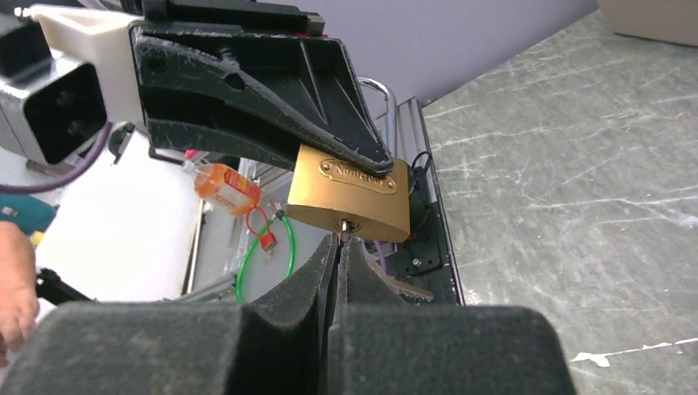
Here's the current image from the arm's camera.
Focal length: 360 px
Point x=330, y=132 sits 168 mm from the camera.
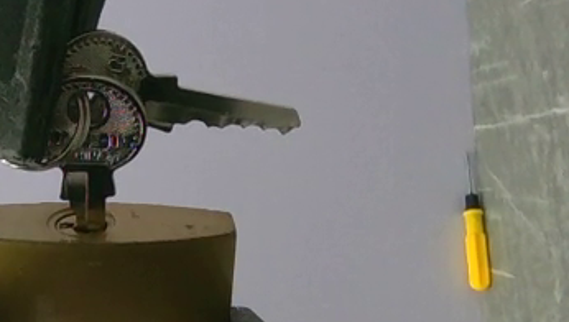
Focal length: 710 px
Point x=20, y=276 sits 118 mm from the camera.
